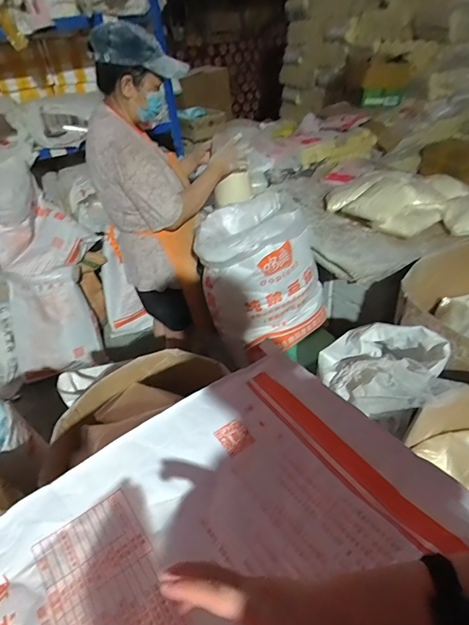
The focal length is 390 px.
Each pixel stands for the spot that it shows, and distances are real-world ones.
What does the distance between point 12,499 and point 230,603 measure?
2.530 feet

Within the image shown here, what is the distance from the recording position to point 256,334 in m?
1.40

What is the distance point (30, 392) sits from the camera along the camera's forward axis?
2089mm

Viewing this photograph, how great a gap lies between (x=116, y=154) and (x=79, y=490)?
95.8 cm

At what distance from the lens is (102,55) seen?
3.723ft

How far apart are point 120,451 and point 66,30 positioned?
2.25 m

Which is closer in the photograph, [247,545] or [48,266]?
[247,545]

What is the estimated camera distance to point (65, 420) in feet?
3.22

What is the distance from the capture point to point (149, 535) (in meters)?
0.54

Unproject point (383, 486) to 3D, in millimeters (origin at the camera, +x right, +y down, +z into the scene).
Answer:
(210, 246, 548)

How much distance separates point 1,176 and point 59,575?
1.93 metres

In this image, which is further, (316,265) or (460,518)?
(316,265)

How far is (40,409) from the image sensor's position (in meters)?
2.10

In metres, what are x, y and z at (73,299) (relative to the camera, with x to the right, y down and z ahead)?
(-0.851, -0.068, 2.062)

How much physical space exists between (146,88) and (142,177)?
28.4cm

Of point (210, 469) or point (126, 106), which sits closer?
point (210, 469)

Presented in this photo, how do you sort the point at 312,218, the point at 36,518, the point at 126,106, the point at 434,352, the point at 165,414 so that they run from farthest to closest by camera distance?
the point at 312,218
the point at 126,106
the point at 434,352
the point at 165,414
the point at 36,518

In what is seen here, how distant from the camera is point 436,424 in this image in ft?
3.36

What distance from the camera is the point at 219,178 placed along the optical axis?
4.470ft

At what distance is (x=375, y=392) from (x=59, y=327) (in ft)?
5.38

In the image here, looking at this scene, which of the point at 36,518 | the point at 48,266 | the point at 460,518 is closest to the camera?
the point at 460,518

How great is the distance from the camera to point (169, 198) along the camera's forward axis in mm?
1226

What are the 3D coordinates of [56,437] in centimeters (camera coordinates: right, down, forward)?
(-43.5, 30.7, 95.1)
